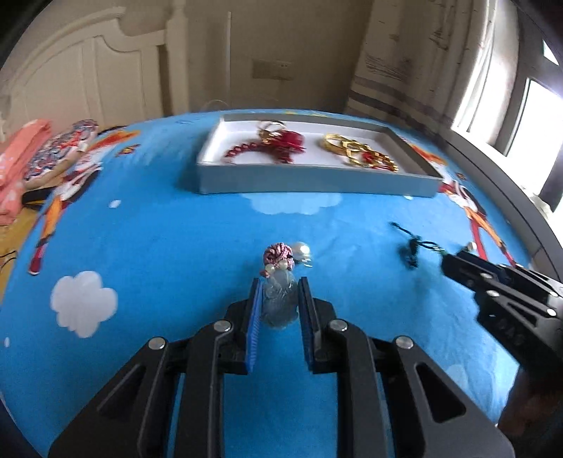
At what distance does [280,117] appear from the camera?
12.21 inches

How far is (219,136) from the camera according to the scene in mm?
278

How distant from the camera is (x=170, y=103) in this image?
27.73 inches

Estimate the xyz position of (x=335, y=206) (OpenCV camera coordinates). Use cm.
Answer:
(5.4, -2.5, 20.6)

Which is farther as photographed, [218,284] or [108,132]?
[108,132]

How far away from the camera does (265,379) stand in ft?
0.33

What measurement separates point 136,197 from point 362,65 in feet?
2.49

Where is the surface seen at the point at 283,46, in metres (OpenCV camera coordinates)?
(0.010, -0.743, 0.634)

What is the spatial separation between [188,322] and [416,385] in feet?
0.41

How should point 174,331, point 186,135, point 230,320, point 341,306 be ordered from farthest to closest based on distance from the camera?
point 186,135 > point 341,306 > point 174,331 > point 230,320

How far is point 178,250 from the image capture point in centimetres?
15.8

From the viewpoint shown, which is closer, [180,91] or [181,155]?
[181,155]

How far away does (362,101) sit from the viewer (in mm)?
585

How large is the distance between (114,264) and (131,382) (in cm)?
13.4

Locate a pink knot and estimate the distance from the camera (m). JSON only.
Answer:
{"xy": [278, 253], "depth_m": 0.134}

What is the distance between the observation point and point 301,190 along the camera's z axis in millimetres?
213

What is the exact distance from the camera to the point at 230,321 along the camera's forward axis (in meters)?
0.08

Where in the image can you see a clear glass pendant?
(279,299)

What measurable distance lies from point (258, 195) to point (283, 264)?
101 mm
